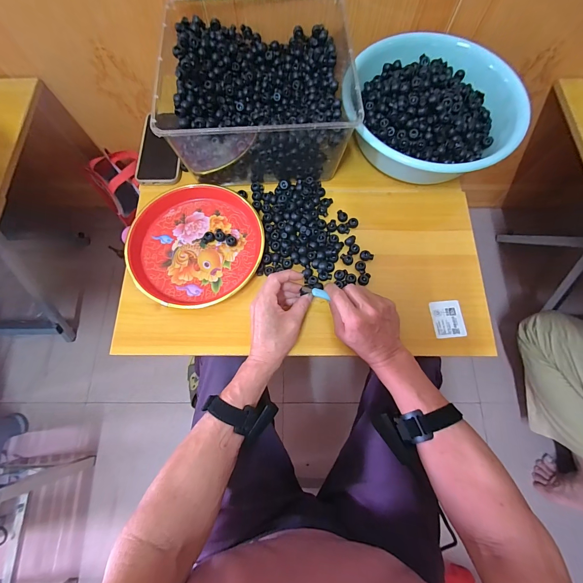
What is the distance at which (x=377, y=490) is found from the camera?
17.55 inches

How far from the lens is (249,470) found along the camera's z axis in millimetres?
448

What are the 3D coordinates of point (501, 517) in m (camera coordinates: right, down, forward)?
(0.206, 0.222, 0.290)

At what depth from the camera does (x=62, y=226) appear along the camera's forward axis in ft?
2.928

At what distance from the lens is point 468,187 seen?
988mm

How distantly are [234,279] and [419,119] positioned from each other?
389 mm

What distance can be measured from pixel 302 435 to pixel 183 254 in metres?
0.623

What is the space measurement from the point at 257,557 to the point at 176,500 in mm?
113

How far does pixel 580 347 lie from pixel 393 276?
513 mm

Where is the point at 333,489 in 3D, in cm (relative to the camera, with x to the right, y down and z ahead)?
(6.8, 32.4, 48.5)

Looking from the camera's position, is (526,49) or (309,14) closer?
(309,14)

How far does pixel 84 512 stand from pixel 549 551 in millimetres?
983

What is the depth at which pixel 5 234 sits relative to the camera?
76.8 cm

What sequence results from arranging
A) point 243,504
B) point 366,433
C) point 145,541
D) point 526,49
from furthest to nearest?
1. point 526,49
2. point 366,433
3. point 243,504
4. point 145,541

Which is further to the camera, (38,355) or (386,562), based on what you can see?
(38,355)

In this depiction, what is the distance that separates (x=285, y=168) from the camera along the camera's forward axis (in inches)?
19.64

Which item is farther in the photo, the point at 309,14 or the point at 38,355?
the point at 38,355

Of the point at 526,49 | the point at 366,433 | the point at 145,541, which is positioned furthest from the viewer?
the point at 526,49

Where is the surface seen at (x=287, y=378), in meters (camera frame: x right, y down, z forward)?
(-0.013, 0.261, 0.885)

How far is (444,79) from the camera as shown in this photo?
0.480 m

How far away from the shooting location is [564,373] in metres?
0.667

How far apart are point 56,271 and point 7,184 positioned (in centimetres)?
43.3

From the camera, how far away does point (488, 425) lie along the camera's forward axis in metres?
0.824
